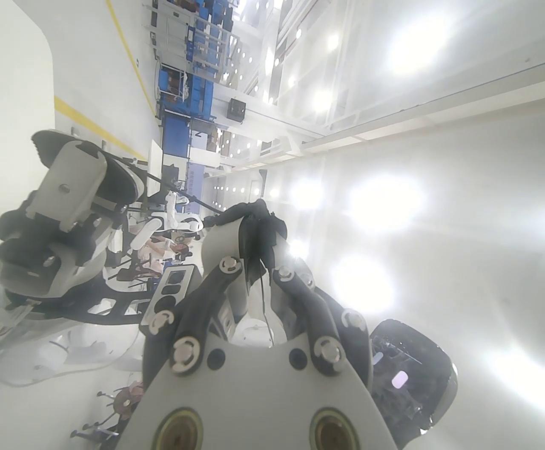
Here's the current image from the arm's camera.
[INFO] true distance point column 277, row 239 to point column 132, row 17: 16 ft
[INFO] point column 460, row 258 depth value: 11 ft
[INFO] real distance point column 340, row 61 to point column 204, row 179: 17 ft
